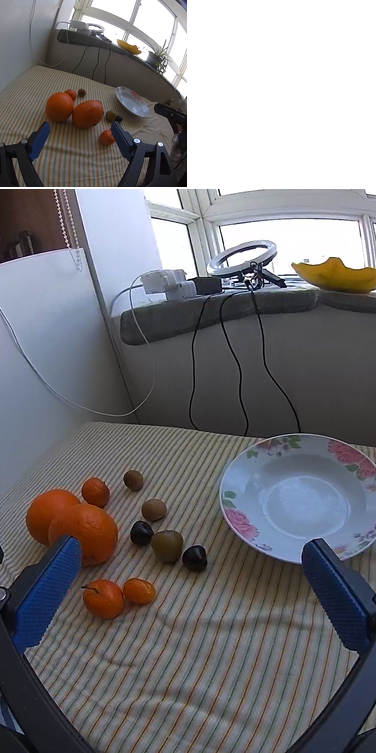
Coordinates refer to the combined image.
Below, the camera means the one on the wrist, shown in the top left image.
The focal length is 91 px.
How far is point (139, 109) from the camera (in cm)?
32.8
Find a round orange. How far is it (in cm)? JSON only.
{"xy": [59, 108], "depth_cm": 17.5}
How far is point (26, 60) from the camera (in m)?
0.303
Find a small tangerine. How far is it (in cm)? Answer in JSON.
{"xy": [107, 137], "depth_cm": 17.6}
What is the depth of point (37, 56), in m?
0.380
